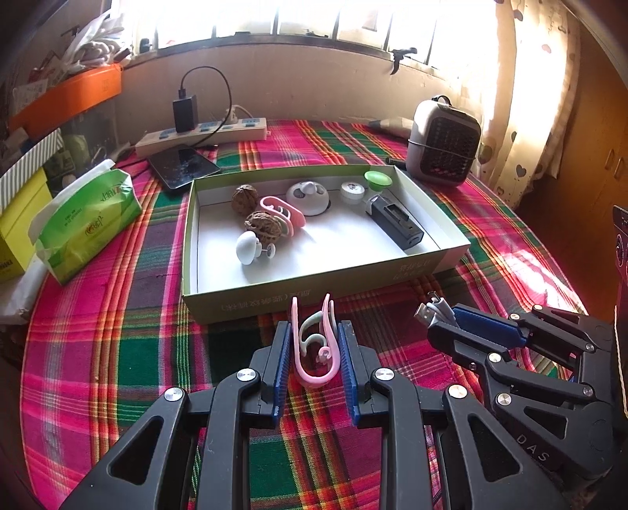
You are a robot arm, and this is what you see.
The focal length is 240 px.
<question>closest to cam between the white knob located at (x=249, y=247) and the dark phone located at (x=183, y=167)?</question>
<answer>The white knob.</answer>
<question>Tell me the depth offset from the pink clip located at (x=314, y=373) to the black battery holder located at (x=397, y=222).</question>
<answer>109 mm.</answer>
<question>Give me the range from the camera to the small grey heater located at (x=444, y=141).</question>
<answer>282 mm.</answer>
